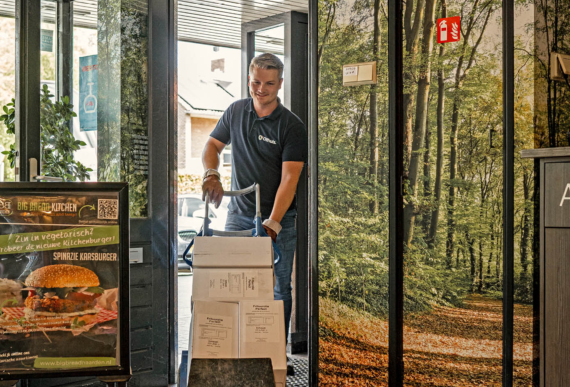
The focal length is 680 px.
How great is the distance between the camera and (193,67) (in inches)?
629

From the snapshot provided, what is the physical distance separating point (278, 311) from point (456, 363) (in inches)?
32.8

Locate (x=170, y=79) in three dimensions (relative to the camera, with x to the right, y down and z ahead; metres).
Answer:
(-0.68, -0.68, 4.04)

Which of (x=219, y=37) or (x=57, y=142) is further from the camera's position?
(x=219, y=37)

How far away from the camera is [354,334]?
3.36 meters

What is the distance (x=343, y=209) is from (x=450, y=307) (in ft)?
2.29

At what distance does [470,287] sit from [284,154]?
4.56ft

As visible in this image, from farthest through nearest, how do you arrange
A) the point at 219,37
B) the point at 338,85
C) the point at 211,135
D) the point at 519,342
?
the point at 219,37 > the point at 211,135 > the point at 338,85 > the point at 519,342

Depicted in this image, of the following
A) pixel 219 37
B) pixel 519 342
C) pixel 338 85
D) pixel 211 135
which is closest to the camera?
pixel 519 342

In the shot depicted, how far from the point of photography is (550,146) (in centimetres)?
302

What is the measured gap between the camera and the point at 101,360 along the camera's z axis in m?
2.92

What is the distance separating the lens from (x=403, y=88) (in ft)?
10.8

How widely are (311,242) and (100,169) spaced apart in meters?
1.24

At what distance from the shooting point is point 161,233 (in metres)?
3.93

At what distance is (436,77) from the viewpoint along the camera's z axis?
3.19 metres

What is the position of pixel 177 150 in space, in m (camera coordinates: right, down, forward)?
(-0.66, -0.26, 4.11)

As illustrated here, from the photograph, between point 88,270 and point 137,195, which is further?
point 137,195

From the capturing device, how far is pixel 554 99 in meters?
3.04

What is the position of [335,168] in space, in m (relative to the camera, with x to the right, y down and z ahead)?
(0.25, -0.13, 3.46)

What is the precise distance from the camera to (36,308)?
2.86 m

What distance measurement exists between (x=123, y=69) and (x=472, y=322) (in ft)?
7.52

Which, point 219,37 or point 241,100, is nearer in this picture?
point 241,100

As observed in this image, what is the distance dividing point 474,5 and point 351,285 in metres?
1.41
